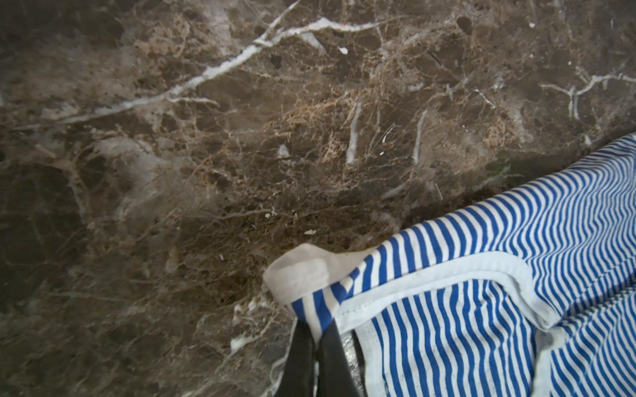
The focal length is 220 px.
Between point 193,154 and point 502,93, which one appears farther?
point 502,93

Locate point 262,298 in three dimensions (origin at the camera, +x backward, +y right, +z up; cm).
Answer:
(-12.8, -3.0, -5.4)

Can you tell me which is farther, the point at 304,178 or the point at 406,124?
the point at 406,124

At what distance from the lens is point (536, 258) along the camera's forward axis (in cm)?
17.2

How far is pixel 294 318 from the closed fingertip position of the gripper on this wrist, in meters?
0.042

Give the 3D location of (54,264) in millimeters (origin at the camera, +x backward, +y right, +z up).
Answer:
(-105, -124, -30)

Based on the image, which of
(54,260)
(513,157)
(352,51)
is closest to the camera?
(54,260)

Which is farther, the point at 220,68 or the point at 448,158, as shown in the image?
the point at 448,158

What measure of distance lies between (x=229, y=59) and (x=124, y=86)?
57 mm

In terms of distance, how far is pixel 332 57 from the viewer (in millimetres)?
154

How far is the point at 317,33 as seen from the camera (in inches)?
6.01

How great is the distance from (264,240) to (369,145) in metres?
0.092

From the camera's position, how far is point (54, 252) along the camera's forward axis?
0.347 ft

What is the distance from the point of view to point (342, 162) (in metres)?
0.149

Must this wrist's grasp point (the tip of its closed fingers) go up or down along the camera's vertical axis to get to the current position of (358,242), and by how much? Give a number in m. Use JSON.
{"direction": "up", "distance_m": 0.023}

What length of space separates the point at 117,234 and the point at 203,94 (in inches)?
3.29

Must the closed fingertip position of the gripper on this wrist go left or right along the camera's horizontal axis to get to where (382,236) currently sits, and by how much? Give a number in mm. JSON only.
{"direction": "right", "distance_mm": 45}

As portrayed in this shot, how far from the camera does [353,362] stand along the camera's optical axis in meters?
0.137

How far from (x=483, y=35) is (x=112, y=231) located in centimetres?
30.3

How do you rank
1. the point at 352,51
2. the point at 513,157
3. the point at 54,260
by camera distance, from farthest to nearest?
the point at 513,157 > the point at 352,51 > the point at 54,260

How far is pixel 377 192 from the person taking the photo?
15.4 centimetres

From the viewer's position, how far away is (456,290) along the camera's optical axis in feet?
0.496

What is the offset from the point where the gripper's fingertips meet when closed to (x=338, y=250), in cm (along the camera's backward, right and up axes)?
(-4.7, 1.5, 1.9)

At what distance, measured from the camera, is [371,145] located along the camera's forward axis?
156 mm

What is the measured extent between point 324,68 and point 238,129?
0.070 meters

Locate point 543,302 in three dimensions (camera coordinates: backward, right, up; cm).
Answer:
(-16.9, 17.4, -7.4)

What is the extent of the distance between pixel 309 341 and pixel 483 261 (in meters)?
0.143
